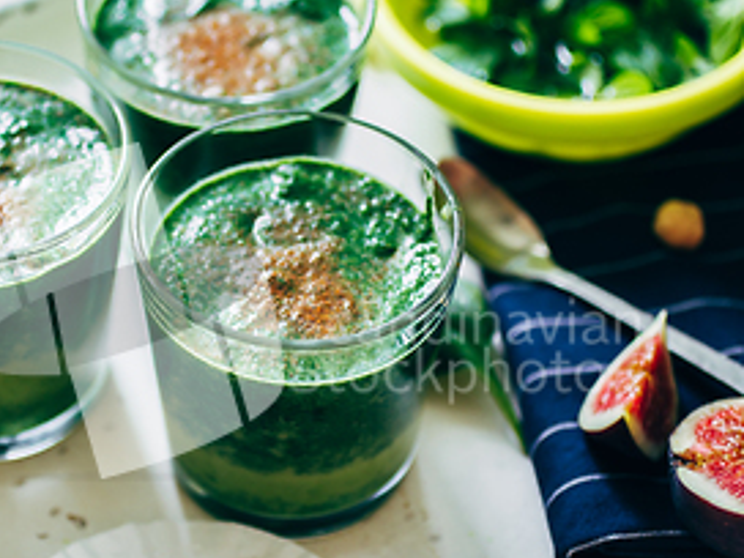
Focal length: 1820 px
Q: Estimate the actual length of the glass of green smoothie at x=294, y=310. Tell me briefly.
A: It measures roughly 0.102 m.
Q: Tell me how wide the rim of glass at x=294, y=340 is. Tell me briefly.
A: It measures about 0.078 m.
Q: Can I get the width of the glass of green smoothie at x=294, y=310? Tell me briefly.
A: I'd say 0.072 m.
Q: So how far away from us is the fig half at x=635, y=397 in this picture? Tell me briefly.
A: 0.451 m from the camera.
